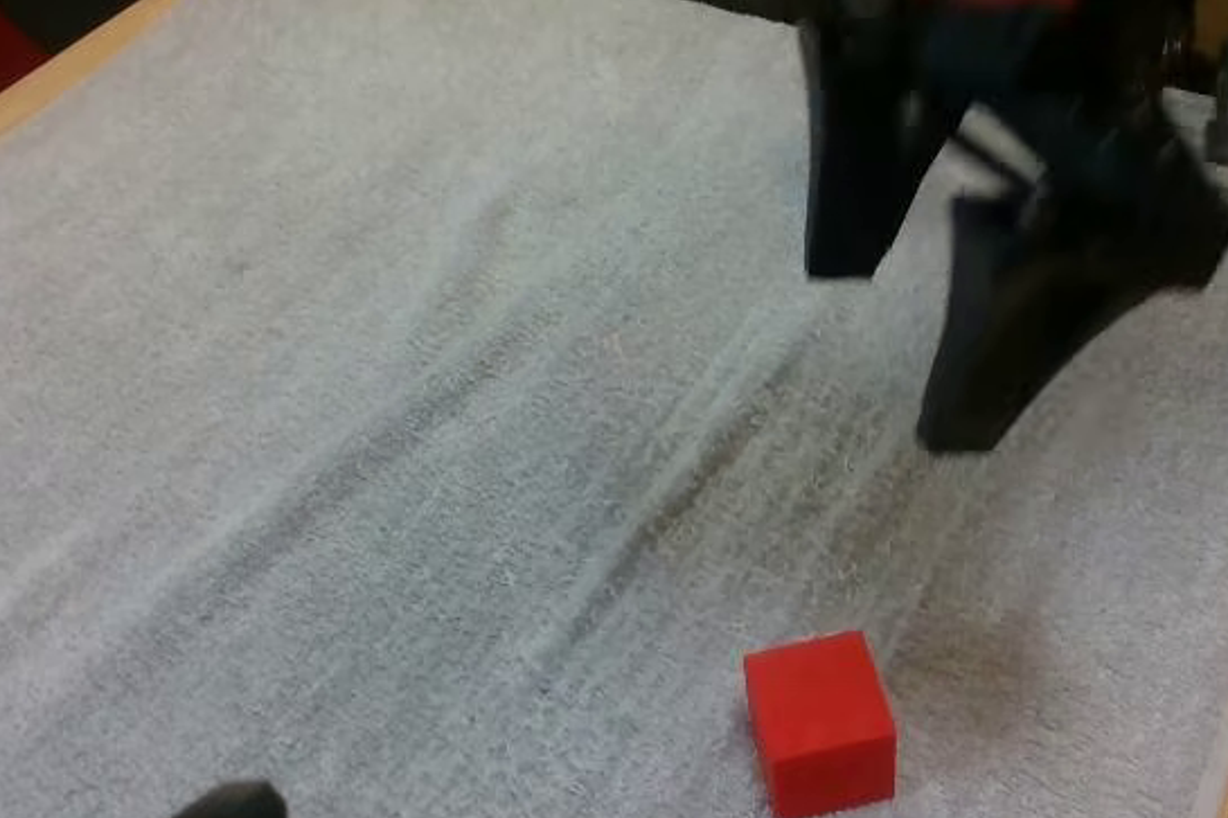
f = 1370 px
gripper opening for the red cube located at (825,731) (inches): 1.5
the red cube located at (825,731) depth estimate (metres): 0.395
